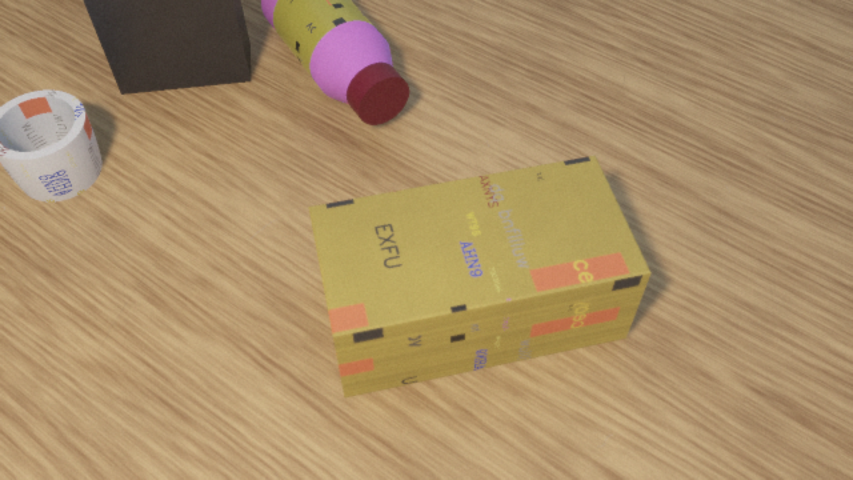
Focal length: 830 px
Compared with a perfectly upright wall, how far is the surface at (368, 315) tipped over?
90°
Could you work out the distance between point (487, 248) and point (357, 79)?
5.3 in
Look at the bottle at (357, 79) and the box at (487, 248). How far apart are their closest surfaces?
3.1 in
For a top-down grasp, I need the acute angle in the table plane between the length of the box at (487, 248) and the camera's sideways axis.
13°
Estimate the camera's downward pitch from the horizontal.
54°
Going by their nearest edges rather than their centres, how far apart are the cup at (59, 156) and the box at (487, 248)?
5.1 in
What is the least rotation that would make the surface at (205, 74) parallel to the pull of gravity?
0°
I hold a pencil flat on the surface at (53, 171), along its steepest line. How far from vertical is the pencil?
3°
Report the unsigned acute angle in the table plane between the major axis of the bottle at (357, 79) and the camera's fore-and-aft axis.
32°
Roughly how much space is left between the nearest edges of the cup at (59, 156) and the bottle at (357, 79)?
4.4 in
